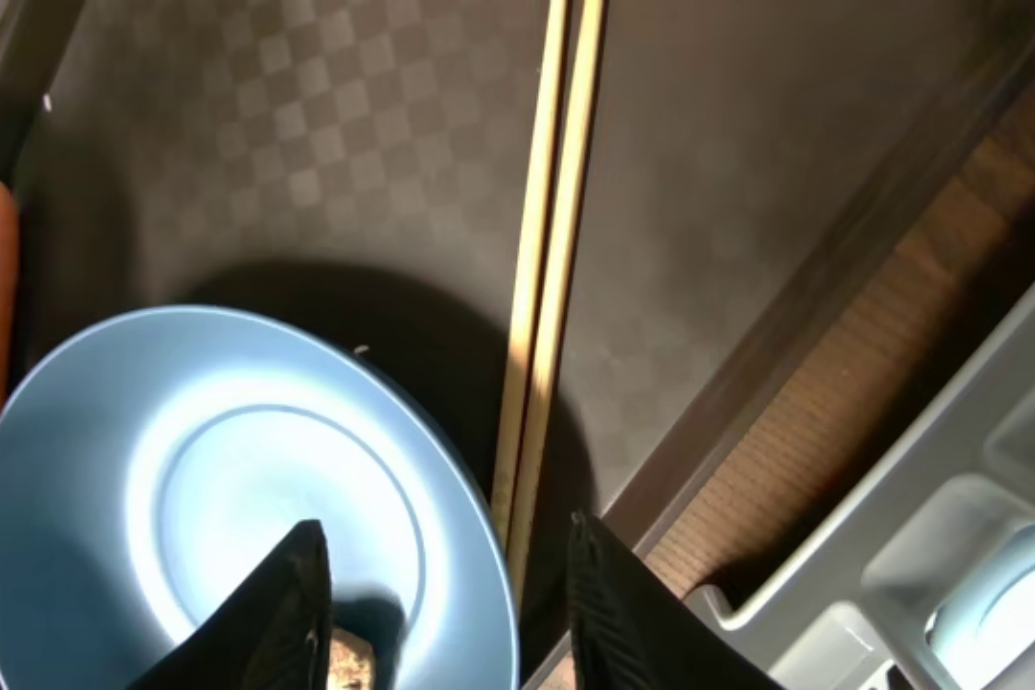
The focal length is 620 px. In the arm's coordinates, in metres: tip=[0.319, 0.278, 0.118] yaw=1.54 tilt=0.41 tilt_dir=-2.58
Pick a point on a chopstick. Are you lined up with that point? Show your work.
Chopstick: pixel (545, 363)
Going straight down, the gripper lands at: (541, 413)
Offset right in the image ≈ 0.001 m
Offset up in the image ≈ 0.017 m
Image right, in the arm's axes = (cos(yaw), sin(yaw)) = (cos(1.54), sin(1.54)) = (0.031, 1.000)
Image up, in the arm's axes = (-sin(yaw), cos(yaw)) = (-1.000, 0.031)
Move = offset right * image right + offset up * image up = 0.001 * (0.031, 1.000) + 0.017 * (-1.000, 0.031) = (-0.017, 0.002) m
Goal = tip + move = (0.319, 0.278) + (-0.017, 0.002) = (0.302, 0.280) m
Distance to move = sqrt((-0.017)^2 + 0.002^2) = 0.017 m
Lined up (within 0.02 m)? 0.017 < 0.02, so yes
